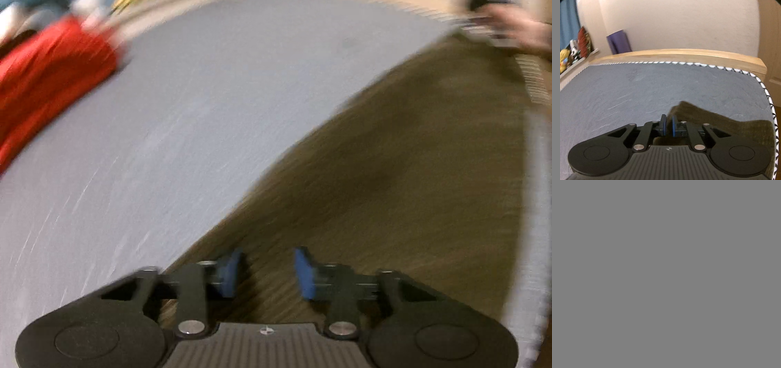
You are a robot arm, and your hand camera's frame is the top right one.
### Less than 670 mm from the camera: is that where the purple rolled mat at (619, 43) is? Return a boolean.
false

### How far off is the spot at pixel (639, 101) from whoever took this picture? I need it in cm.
That's 29.8 cm.

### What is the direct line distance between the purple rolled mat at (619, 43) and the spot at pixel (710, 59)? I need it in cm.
The distance is about 95.9 cm.

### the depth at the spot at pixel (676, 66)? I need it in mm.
I'd say 432 mm.

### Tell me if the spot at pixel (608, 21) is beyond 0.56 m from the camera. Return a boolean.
true

